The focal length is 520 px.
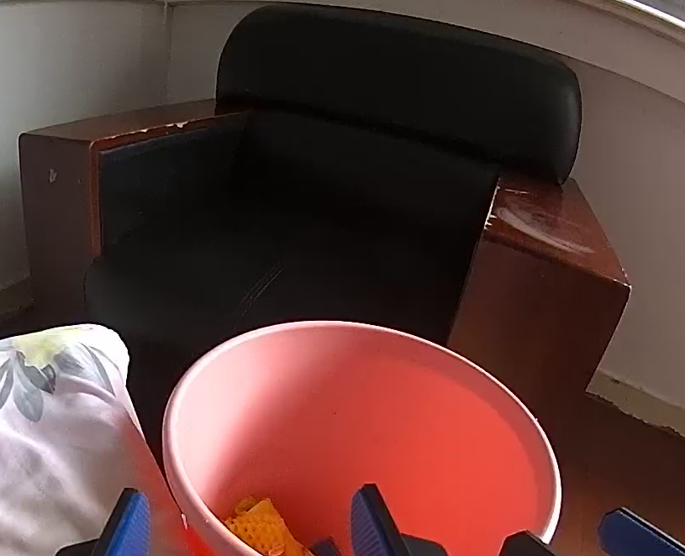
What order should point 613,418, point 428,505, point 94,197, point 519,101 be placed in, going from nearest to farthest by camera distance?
point 428,505, point 94,197, point 519,101, point 613,418

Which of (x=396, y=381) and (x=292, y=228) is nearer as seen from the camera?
(x=396, y=381)

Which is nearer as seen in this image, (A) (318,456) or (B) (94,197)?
(A) (318,456)

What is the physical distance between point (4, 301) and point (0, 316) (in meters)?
0.039

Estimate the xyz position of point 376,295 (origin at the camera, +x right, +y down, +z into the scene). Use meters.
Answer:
(0.052, 0.025, 0.789)

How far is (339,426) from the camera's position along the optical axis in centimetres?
38.6

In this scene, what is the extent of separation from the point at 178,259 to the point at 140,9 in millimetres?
955

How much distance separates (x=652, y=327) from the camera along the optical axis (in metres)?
1.183

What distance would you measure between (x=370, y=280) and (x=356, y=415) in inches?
18.15

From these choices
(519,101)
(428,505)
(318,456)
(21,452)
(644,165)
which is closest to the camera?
(21,452)

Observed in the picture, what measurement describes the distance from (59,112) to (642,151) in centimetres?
141.5

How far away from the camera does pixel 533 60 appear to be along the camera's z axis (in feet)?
3.215

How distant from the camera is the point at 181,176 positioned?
0.913 meters

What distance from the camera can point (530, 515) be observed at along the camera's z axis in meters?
0.253

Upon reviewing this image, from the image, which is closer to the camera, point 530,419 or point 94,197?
point 530,419

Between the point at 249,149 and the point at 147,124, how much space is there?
0.961 feet

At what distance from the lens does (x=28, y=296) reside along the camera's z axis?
1178 millimetres

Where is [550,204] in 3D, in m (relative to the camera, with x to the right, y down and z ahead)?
(0.328, -0.124, 0.766)

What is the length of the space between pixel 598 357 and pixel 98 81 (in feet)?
4.375

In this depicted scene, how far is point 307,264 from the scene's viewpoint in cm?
83.9

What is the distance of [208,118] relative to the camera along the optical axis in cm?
94.4

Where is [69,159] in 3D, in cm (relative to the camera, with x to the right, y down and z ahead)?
(-40.1, -19.6, 69.5)

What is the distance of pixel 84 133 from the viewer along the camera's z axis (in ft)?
2.369
